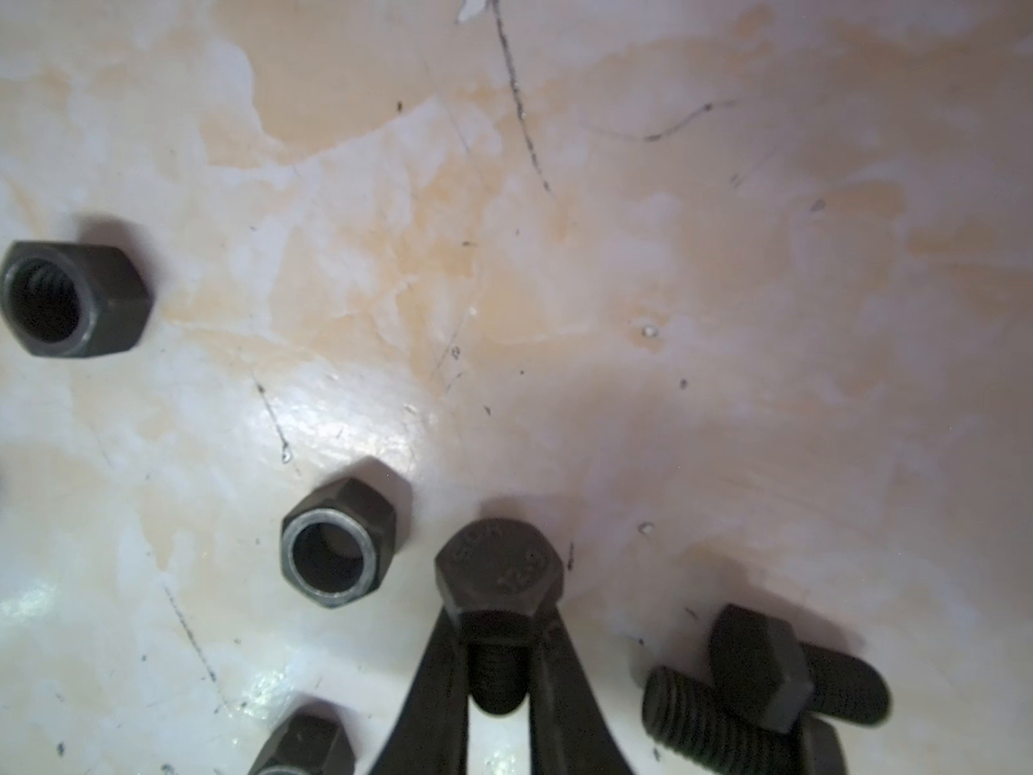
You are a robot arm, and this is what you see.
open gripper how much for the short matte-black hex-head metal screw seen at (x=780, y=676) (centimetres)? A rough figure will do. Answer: 2
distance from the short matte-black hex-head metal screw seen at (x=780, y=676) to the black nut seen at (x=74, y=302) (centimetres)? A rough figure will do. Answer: 15
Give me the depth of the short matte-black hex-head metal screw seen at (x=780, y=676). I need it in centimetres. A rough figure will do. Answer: 8
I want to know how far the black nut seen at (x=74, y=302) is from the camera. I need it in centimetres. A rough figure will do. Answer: 9
